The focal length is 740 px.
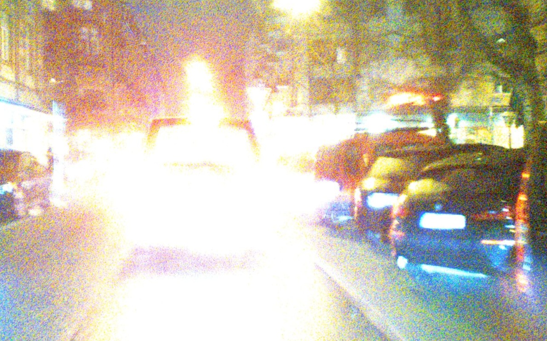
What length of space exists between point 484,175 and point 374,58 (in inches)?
1812

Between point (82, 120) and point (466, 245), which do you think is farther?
point (82, 120)

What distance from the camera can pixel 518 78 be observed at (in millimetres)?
20967

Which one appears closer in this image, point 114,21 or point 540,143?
point 540,143

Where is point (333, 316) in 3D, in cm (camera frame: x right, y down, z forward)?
(57, 135, 726)

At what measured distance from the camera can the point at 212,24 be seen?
26.2m

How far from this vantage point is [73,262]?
33.3ft

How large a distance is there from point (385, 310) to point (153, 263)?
3598 mm

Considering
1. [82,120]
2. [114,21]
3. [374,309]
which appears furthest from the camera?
[114,21]

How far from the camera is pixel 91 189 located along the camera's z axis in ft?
99.6

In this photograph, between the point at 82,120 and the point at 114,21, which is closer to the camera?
the point at 82,120

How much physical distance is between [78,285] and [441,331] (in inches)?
160

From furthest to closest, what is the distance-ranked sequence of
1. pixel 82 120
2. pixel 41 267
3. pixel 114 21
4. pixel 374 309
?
1. pixel 114 21
2. pixel 82 120
3. pixel 41 267
4. pixel 374 309

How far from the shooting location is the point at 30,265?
32.1 feet

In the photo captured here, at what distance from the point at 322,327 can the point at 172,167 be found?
3754 mm

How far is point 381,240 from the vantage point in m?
8.43

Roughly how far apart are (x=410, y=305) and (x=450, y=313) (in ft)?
1.75

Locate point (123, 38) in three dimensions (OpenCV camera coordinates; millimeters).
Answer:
(-15109, -12706, 73404)

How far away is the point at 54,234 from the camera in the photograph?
13779 mm

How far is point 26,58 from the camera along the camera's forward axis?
33261 millimetres

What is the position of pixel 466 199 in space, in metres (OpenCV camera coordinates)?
(1.97, 0.28, 7.76)

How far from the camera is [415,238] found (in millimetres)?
8030

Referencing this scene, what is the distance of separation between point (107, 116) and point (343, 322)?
5564cm
